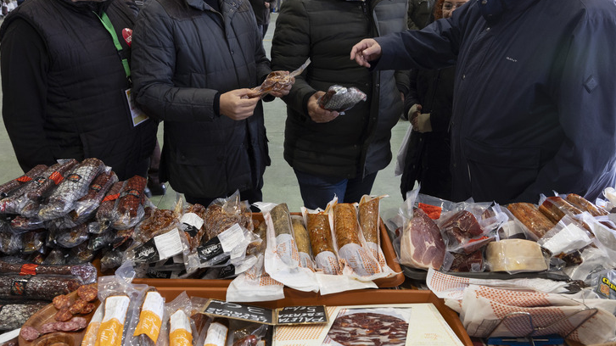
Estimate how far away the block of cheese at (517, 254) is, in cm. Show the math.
Endpoints: (486, 257), (542, 253)
True size ≈ 16.9 cm
Size in pixels = √((542 − 486)² + (257 − 253)²) = 56 px
Focal length ≈ 470 px
Distance from the camera = focal length × true size / size in pixels = 470 × 16.9 / 56 = 141.8 cm
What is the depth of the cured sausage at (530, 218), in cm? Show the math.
Endpoints: (510, 203), (543, 236)
True size ≈ 15.5 cm
Size in pixels = √((543 − 510)² + (236 − 203)²) = 47 px
Distance from the camera = focal length × true size / size in pixels = 470 × 15.5 / 47 = 155.0 cm
